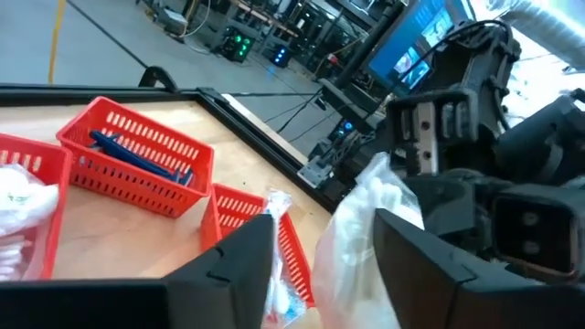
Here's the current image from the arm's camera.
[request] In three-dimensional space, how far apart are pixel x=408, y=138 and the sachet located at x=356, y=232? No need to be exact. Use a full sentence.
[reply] The Euclidean distance from pixel x=408, y=138 to the sachet located at x=356, y=232 measures 0.12 m.
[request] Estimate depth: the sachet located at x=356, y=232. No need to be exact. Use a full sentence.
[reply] The image puts the sachet located at x=356, y=232 at a depth of 0.11 m.
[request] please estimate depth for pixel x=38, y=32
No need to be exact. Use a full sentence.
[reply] The depth at pixel x=38, y=32 is 2.23 m.
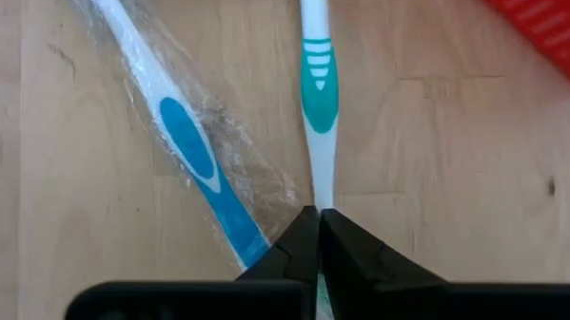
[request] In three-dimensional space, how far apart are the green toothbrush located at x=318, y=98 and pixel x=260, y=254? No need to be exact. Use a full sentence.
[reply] The Euclidean distance from the green toothbrush located at x=318, y=98 to pixel x=260, y=254 measures 0.06 m.
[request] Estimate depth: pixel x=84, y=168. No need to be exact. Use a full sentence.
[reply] The image puts pixel x=84, y=168 at a depth of 0.11 m.
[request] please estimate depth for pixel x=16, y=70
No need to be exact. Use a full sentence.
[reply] The depth at pixel x=16, y=70 is 0.11 m.
